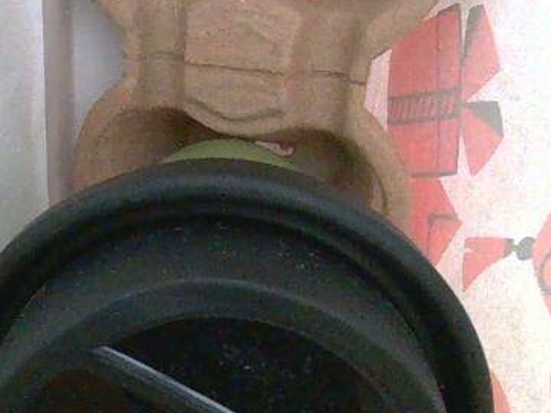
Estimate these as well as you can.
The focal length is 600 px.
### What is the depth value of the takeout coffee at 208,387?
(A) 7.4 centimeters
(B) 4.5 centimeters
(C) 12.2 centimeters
A

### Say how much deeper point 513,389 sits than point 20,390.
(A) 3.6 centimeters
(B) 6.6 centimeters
B

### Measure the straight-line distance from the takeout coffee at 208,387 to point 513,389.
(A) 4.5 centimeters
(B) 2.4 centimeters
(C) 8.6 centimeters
C

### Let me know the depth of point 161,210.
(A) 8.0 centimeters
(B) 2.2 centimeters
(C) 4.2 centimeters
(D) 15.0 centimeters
A

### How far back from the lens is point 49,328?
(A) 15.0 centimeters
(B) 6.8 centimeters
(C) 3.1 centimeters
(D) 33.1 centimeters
B

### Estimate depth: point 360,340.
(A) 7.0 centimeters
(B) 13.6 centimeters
A

